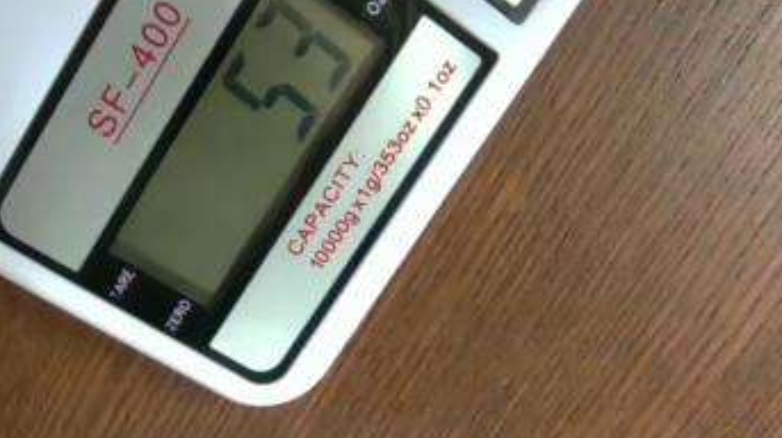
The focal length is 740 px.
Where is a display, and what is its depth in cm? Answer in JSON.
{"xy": [302, 60], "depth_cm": 11.6}
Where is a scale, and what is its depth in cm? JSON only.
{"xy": [169, 94], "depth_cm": 11.5}
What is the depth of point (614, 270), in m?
0.145
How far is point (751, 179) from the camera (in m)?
0.142
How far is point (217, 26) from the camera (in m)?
0.113
